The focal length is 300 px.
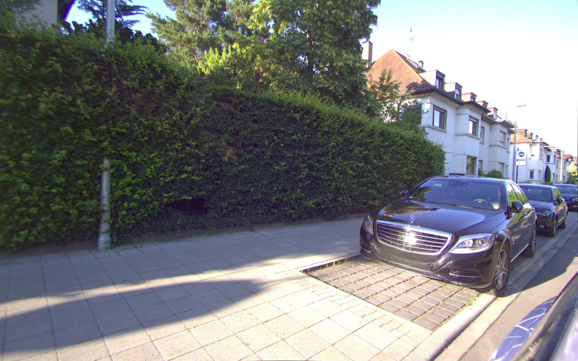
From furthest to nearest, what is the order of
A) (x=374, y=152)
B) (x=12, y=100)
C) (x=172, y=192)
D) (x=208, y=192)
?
(x=374, y=152), (x=208, y=192), (x=172, y=192), (x=12, y=100)

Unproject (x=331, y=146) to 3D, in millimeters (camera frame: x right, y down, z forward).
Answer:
(1183, -768, 7676)

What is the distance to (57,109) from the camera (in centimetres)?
414

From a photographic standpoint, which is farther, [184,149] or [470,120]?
[470,120]

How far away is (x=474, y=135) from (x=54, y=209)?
1053 inches

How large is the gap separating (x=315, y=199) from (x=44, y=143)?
5349mm

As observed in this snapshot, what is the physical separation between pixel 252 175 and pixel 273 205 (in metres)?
1.08

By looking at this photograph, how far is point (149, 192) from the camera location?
5.01m

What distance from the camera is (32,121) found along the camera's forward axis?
3.95 metres

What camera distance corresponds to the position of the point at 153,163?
5.07 metres

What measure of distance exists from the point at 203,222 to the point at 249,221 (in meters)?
1.05

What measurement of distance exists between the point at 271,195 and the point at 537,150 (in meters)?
50.5

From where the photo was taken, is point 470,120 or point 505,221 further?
point 470,120

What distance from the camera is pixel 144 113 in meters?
4.89

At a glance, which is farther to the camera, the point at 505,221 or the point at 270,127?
the point at 270,127

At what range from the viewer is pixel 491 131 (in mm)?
28809

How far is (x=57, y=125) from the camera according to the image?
4.15m

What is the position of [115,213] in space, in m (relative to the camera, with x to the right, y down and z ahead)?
(-2.73, 0.56, 4.82)

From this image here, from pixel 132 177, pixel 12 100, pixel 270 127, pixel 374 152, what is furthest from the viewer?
pixel 374 152

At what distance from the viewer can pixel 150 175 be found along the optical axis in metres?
5.11

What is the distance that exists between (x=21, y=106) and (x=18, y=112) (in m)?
0.09

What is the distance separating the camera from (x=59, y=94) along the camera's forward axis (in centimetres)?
407

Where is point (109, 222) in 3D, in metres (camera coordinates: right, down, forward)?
(-2.78, 0.69, 4.71)
